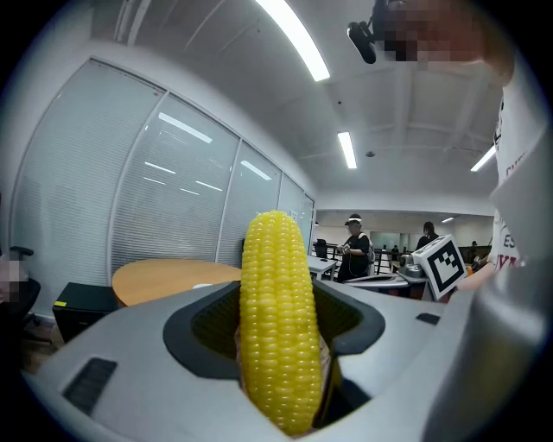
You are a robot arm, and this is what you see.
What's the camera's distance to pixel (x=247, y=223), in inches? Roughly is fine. roughly 73 inches
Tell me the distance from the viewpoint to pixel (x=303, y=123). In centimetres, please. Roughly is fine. roughly 252 centimetres
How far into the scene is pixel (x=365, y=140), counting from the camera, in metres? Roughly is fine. roughly 2.50 metres
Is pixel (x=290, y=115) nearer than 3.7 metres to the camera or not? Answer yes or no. yes
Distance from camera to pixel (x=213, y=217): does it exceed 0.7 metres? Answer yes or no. yes
